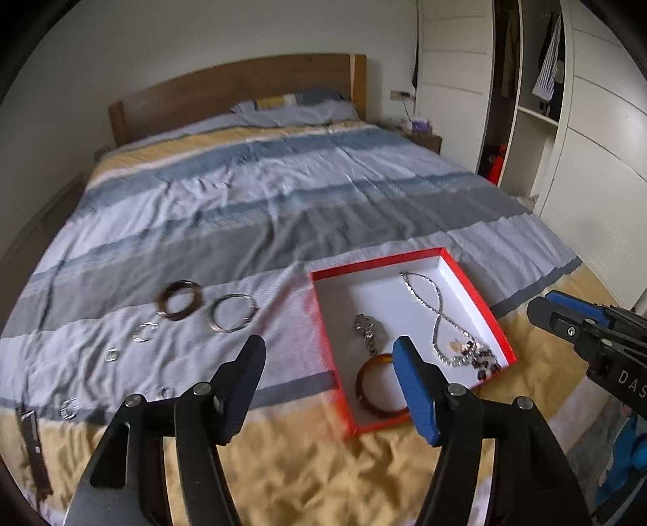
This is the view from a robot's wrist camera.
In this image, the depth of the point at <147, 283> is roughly 14.1 inches.
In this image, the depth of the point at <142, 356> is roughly 10.2 inches.
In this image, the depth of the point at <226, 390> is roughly 2.9 inches.
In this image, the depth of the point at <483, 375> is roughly 8.9 inches.
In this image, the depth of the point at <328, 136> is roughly 39.7 inches.
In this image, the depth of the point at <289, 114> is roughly 48.4 inches.
